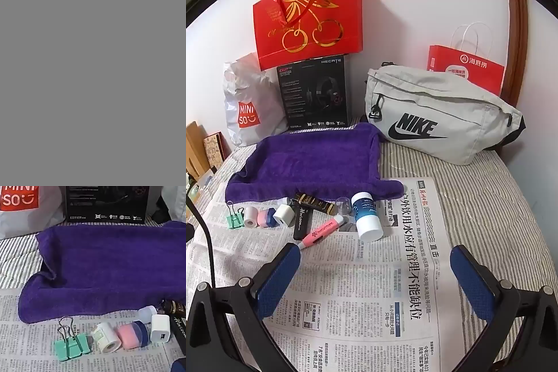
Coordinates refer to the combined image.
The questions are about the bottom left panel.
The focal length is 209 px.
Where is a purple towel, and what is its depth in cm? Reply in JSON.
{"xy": [121, 265], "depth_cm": 38.3}
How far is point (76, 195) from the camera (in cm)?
46.6
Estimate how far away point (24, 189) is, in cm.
37.3
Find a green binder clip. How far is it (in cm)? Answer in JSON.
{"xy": [72, 348], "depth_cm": 25.6}
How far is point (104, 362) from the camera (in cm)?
25.0
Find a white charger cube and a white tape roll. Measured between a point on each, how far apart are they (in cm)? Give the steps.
White charger cube: pixel (160, 329), depth ≈ 25.5 cm
White tape roll: pixel (106, 342), depth ≈ 24.5 cm
Difference in the image plane ≈ 7.2 cm
Depth difference = 25.5 − 24.5 = 1.0 cm
Total distance = √(difference in the image plane² + depth difference²) = √(7.2² + 1.0²) = 7.3 cm
